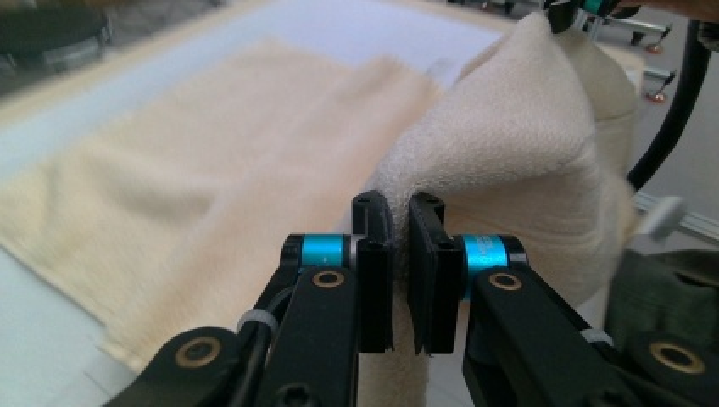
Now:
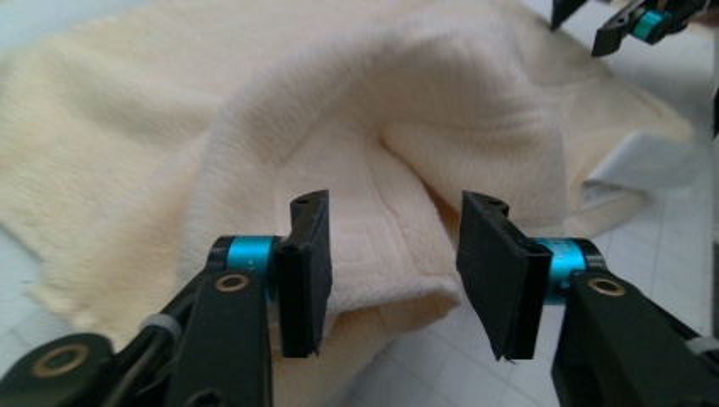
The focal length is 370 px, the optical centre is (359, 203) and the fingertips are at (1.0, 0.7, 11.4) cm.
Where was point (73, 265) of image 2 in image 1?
[125, 325]
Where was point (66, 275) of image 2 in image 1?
[121, 332]
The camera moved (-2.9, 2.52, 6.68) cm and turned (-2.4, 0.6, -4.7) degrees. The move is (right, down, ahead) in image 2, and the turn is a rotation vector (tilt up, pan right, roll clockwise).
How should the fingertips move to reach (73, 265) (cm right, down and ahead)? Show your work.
In image 1: (125, 325)
Lens distortion: small
With the camera's turn undone = (125, 325) rotated by (2.4, -0.6, 4.7) degrees = (114, 289)
Parallax in x = 114 - 73 = 41 px
Pixels from centre = 114 - 359 = -245 px
Depth = (focal length · move right - pixels from centre · move ahead) / parallax = (370 · (-2.9) - (-245) · 6.68) / 41 = (-1073 - (-1636.6)) / 41 = 563.6 / 41 = 13.7 cm
Right of the camera ≈ -10.7 cm
Down from the camera ≈ 2.4 cm
From the fingertips = (right, down, depth) - fingertips = (-10.7, 2.4, 13.7) - (1.0, 0.7, 11.4) = (-11.7, 1.7, 2.3) cm
Between the fingers? no
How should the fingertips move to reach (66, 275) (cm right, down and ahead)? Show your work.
In image 1: (121, 332)
Lens distortion: small
With the camera's turn undone = (121, 332) rotated by (2.4, -0.6, 4.7) degrees = (109, 296)
Parallax in x = 109 - 66 = 43 px
Pixels from centre = 109 - 359 = -250 px
Depth = (focal length · move right - pixels from centre · move ahead) / parallax = (370 · (-2.9) - (-250) · 6.68) / 43 = (-1073 - (-1670)) / 43 = 597 / 43 = 13.9 cm
Right of the camera = (x - centre x) · depth / focal length = (66 - 359) · 13.9 / 370 = -11.0 cm
Down from the camera = (y - centre y) · depth / focal length = (275 - 203) · 13.9 / 370 = 2.7 cm
From the fingertips = (right, down, depth) - fingertips = (-11.0, 2.7, 13.9) - (1.0, 0.7, 11.4) = (-12.0, 2.0, 2.5) cm
Between the fingers? no
